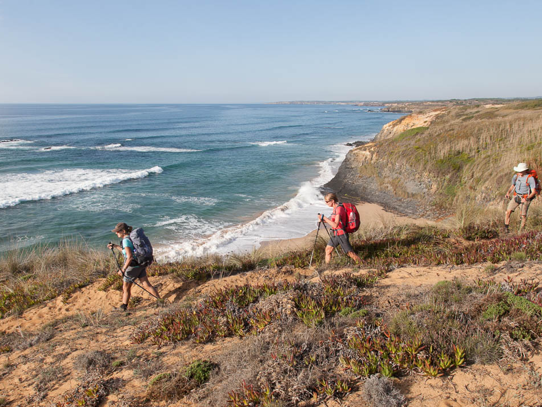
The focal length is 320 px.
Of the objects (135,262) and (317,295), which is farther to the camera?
(135,262)

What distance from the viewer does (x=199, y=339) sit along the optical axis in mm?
4641

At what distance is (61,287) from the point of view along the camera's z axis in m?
7.49

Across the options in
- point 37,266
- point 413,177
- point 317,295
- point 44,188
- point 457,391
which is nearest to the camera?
point 457,391

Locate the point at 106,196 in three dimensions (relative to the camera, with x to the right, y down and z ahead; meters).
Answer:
(-10.64, -0.46, 21.03)

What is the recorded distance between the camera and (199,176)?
26181 millimetres

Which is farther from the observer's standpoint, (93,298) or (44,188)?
(44,188)

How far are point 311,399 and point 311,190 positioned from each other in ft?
61.2

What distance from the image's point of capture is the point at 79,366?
14.3 feet

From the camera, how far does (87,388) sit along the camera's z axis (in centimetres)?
387

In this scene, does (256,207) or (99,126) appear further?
(99,126)

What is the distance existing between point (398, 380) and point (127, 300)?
517cm

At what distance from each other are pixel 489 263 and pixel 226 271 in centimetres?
521

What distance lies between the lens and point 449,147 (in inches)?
657

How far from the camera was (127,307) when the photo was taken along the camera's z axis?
650 cm

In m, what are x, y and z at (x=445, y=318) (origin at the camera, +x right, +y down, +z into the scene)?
(2.06, 1.35, 3.81)

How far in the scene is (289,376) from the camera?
3.43 m

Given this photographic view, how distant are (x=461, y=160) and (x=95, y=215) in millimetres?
19144

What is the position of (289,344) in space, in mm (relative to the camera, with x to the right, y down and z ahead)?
(227, 1699, 3915)

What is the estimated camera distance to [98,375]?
4138mm

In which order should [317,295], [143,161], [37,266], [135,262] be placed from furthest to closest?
1. [143,161]
2. [37,266]
3. [135,262]
4. [317,295]

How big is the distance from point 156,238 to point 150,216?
3.17 m

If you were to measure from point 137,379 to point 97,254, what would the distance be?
6.15 m
